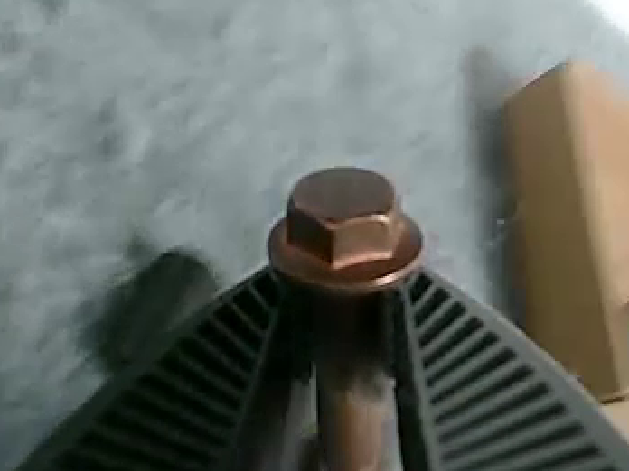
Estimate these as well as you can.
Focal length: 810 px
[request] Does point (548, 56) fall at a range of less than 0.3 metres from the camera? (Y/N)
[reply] N
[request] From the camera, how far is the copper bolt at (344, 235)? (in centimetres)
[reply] 10.5 centimetres
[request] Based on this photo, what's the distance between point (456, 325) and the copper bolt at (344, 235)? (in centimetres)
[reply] 1.8 centimetres
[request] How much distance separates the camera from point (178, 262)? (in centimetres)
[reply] 21.0 centimetres
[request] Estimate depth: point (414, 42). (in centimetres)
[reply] 34.8 centimetres
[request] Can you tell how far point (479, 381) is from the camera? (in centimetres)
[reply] 9.6 centimetres
